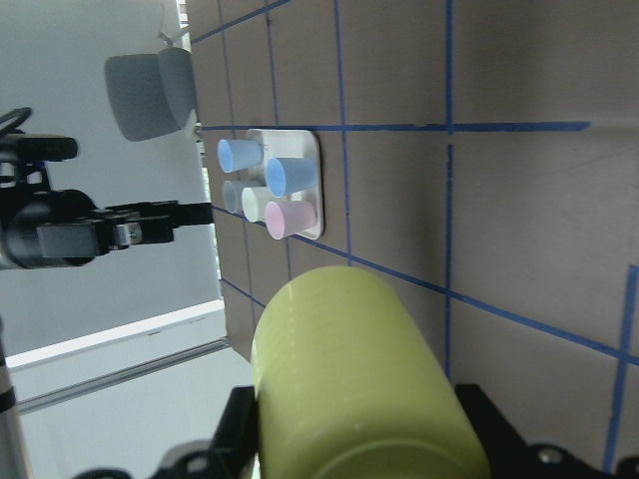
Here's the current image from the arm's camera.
A string stretched from the spot at pixel (581, 322) to the spot at pixel (215, 47) would measure 107.5 cm.
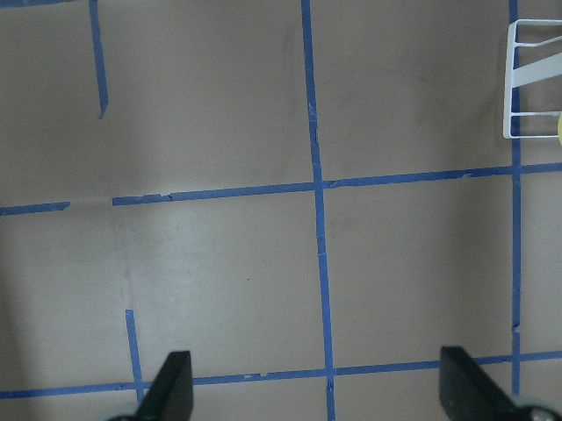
A string stretched from the spot at pixel (185, 339) to the spot at pixel (68, 224) would measure 20.5 cm.
